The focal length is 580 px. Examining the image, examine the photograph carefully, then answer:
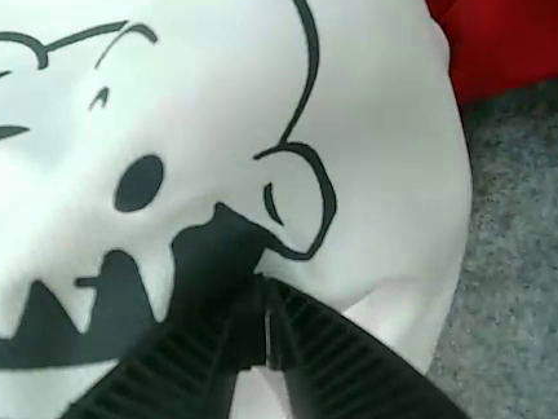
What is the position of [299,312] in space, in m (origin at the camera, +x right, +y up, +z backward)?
(0.004, -0.020, -0.115)

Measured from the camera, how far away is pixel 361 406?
9.2 cm

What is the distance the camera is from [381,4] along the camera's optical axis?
0.384ft

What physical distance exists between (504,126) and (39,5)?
0.133 metres

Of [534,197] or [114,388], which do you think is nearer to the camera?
[114,388]

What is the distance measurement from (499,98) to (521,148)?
1.7 centimetres

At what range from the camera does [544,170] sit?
0.590 feet

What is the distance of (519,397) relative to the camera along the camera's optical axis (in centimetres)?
20.1

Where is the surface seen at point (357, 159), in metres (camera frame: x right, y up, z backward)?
(0.017, 0.011, -0.125)

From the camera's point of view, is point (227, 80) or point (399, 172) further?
point (399, 172)

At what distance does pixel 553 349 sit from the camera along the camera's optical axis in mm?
195

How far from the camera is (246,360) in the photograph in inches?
4.64

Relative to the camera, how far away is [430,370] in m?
0.203

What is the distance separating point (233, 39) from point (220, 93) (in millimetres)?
10

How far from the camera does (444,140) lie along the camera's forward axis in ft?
0.441

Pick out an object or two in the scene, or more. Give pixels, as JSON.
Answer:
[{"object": "white shirt", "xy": [145, 75]}]

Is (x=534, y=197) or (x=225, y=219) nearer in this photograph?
(x=225, y=219)
